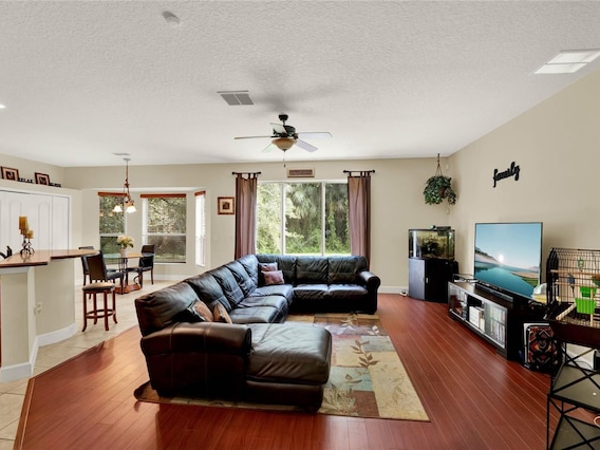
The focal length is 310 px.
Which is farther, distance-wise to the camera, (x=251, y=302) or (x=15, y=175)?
(x=15, y=175)

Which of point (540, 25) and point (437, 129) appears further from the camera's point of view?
point (437, 129)

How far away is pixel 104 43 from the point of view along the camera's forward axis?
2.32 metres

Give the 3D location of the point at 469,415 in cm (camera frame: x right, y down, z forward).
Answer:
(124, 140, 229)

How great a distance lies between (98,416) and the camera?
89.8 inches

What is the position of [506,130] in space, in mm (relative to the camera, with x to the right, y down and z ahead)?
(2684, -1228, 4064)

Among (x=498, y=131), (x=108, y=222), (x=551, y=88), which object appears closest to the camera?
(x=551, y=88)

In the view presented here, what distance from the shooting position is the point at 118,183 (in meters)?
7.03

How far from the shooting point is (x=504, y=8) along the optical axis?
1.95m

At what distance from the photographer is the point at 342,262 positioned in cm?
533

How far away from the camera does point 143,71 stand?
2722 mm

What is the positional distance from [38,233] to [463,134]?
25.6ft

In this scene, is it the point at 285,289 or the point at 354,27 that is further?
the point at 285,289

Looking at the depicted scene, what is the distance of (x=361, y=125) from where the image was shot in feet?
13.6

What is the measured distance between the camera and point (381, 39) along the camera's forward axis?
2.26m

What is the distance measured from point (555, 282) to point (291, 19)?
2279 millimetres

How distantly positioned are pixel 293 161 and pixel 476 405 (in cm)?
504

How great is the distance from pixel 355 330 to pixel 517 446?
2211mm

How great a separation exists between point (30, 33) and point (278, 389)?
311cm

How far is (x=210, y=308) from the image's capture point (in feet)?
10.3

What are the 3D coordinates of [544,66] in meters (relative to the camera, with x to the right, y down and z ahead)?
(2.05, -1.33, 2.62)

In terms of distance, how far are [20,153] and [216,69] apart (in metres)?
5.40

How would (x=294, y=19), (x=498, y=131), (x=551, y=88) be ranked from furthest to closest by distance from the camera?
(x=498, y=131), (x=551, y=88), (x=294, y=19)
